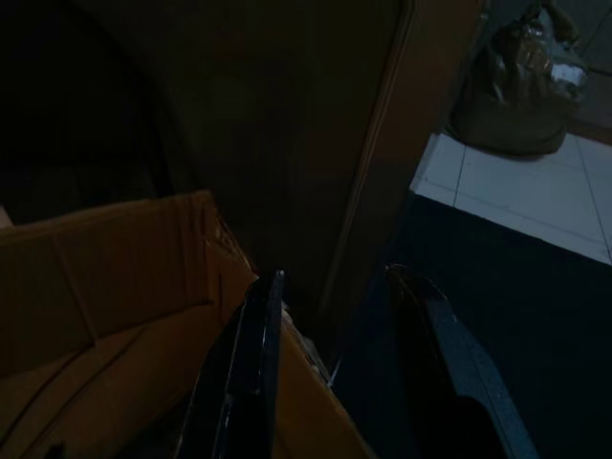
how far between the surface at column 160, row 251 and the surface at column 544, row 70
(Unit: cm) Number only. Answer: 151.7
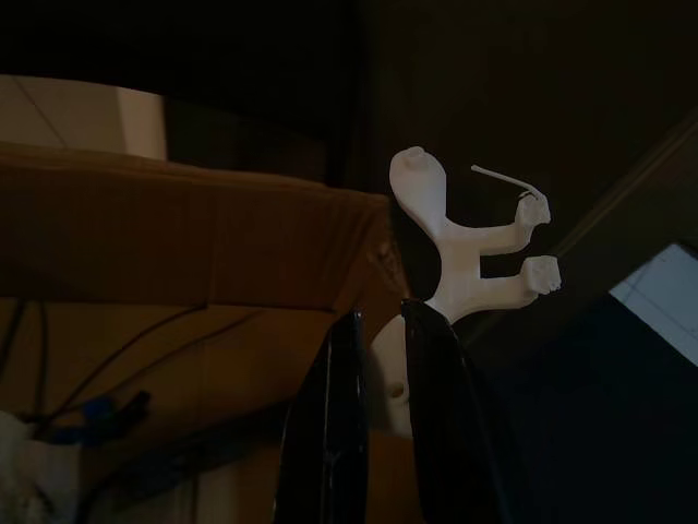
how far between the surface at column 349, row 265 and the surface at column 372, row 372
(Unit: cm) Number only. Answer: 31.0
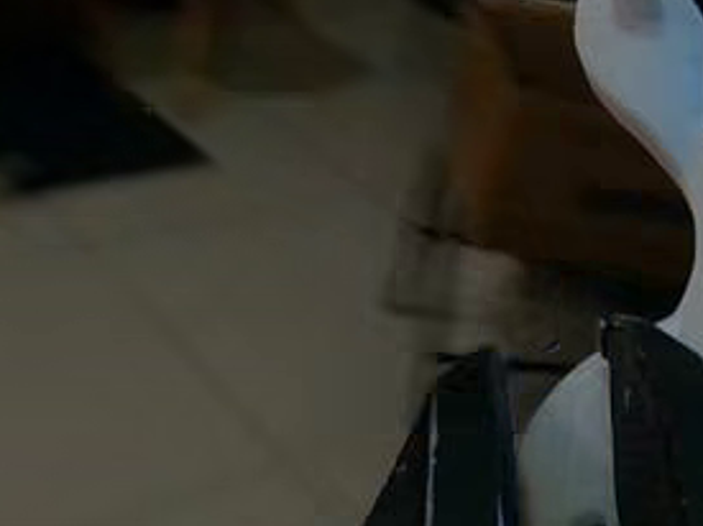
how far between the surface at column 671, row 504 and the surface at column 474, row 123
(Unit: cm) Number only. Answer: 92.8
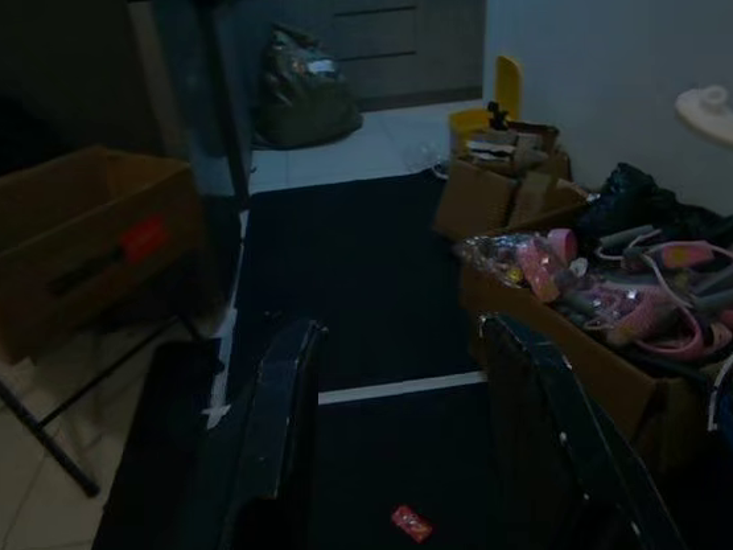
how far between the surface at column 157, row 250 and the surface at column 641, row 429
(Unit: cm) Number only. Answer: 88.8
